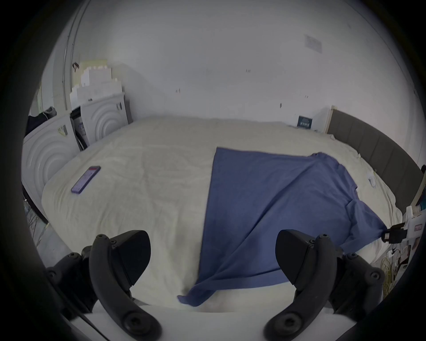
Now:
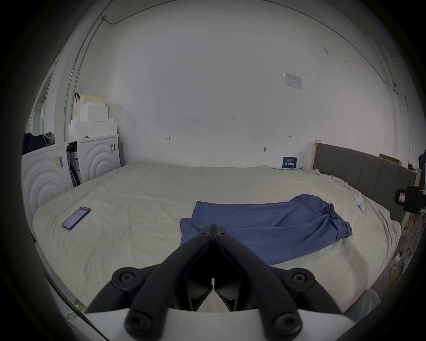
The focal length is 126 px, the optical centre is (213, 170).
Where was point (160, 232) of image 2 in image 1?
[180, 178]
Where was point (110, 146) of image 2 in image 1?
[116, 105]
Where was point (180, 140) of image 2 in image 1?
[191, 91]
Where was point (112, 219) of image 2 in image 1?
[125, 171]
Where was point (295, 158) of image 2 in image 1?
[310, 119]
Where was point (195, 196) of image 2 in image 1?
[214, 142]
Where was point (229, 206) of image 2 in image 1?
[251, 153]
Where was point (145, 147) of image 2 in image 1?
[153, 102]
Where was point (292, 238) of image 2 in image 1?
[315, 190]
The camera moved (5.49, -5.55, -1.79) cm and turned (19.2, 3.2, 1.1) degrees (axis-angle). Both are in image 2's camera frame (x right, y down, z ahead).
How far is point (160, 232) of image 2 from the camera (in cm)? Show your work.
Match in image 1: (180, 178)
Lens distortion: too large to triangulate
Depth by eye: about 34.9 cm
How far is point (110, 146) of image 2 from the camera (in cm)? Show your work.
Match in image 1: (116, 105)
Lens distortion: too large to triangulate
Depth by eye: about 99.6 cm
